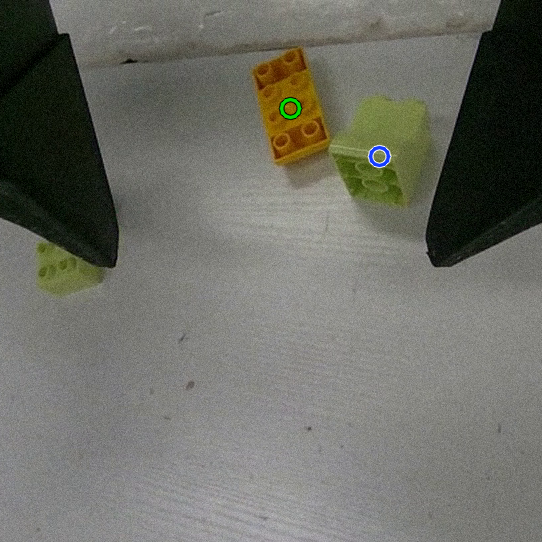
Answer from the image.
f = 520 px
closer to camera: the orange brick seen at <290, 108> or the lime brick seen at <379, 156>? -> the lime brick
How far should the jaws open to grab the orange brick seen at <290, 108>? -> around 0.032 m
